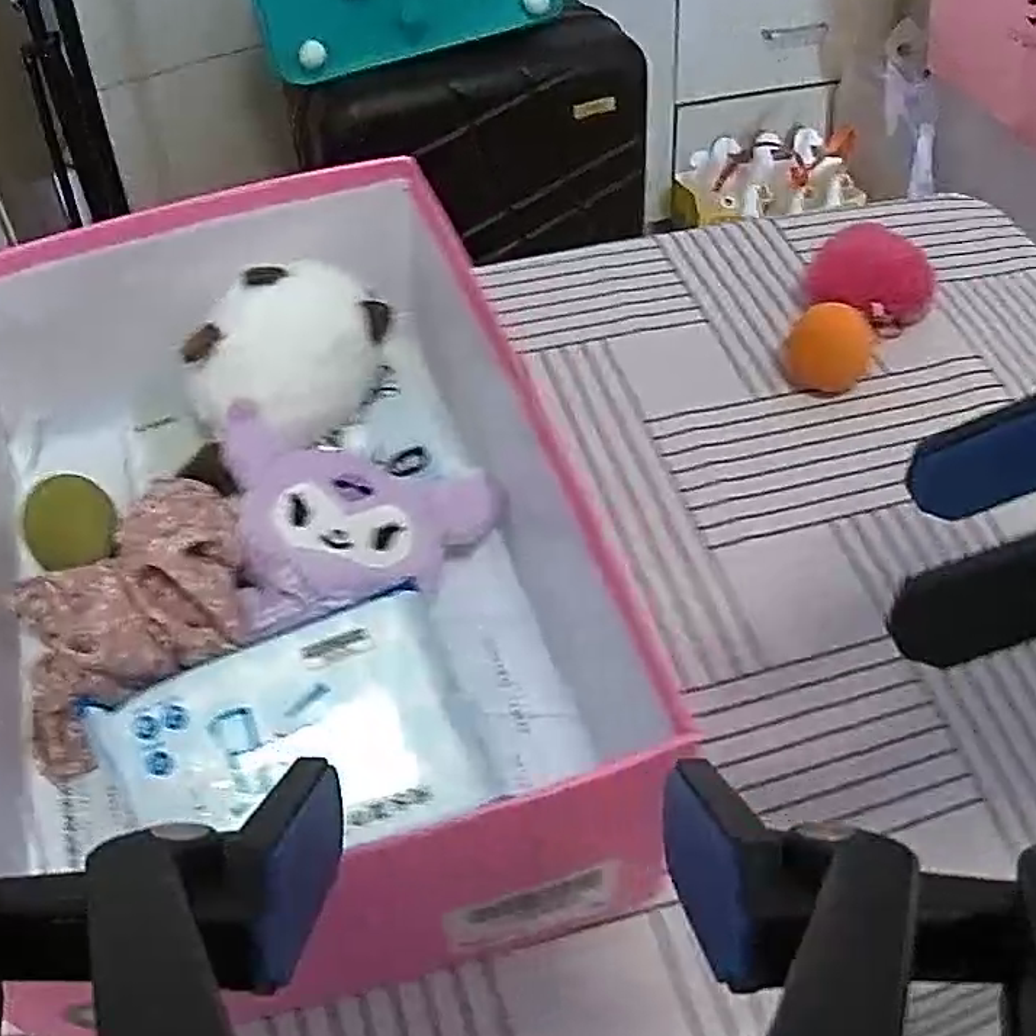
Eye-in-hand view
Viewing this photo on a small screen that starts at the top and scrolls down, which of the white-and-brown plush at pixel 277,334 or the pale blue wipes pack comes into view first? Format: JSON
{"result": "the white-and-brown plush"}
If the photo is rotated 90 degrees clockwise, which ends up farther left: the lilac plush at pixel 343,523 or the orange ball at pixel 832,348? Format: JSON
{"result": "the lilac plush"}
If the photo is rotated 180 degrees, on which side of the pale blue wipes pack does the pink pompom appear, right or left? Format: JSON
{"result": "left"}
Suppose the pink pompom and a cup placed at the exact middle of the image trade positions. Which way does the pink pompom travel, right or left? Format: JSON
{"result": "left"}
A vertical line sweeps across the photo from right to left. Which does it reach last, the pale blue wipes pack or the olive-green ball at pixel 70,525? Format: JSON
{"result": "the olive-green ball"}
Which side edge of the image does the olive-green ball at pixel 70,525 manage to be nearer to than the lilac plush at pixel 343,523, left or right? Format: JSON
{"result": "left"}
